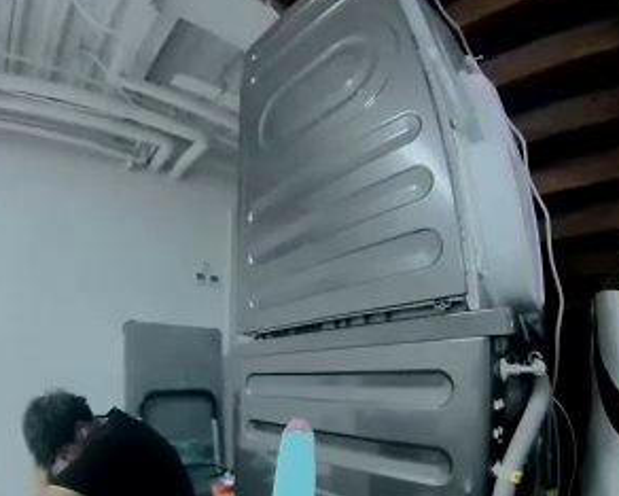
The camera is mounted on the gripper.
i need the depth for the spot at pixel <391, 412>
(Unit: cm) 36.9 cm
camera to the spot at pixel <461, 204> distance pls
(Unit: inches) 16.1 in
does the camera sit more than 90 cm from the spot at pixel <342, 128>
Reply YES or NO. NO
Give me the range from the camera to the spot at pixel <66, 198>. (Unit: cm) 167.5 cm
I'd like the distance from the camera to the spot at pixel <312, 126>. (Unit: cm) 62.8 cm
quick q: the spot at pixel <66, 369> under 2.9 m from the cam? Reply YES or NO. YES
